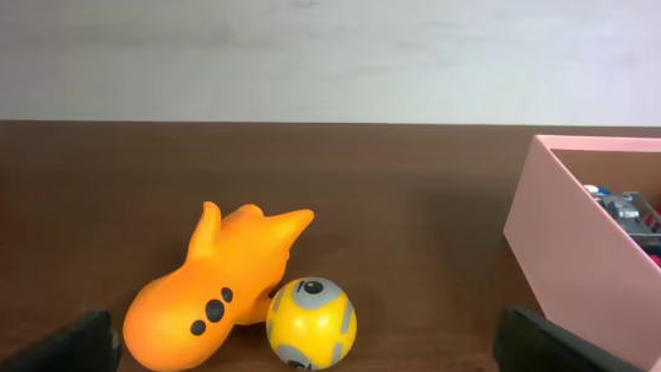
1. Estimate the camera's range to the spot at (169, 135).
571 millimetres
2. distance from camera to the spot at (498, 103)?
607 millimetres
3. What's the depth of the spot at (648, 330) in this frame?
210 millimetres
